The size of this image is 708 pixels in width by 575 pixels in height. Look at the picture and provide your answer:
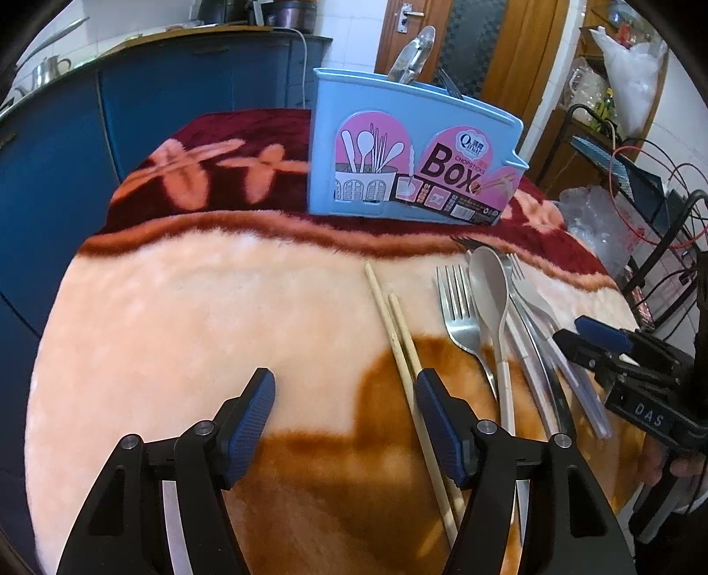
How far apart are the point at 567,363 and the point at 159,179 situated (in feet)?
1.249

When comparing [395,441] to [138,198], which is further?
[138,198]

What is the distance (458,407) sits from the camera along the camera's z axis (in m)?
0.082

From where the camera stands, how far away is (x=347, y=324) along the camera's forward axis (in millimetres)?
141

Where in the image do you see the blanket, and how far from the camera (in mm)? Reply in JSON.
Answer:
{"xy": [176, 318], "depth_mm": 124}

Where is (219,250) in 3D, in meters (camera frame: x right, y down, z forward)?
(-0.085, -0.025, 0.159)

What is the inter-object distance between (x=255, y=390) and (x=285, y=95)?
128.4cm

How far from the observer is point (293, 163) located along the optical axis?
24.8 centimetres

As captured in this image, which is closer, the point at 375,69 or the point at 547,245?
the point at 547,245

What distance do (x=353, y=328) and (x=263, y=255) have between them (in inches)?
2.85

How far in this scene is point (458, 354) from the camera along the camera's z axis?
140 mm

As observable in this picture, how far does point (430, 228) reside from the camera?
0.212 m

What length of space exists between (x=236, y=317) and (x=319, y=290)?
4.8 centimetres

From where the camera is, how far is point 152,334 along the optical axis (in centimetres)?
11.6

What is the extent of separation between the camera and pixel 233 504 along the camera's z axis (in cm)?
7.7

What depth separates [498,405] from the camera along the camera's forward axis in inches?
4.80

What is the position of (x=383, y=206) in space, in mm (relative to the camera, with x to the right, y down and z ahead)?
(23, -62, 203)

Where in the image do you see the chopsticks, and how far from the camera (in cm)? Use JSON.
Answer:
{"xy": [406, 336], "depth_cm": 13.9}

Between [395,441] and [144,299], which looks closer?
[395,441]
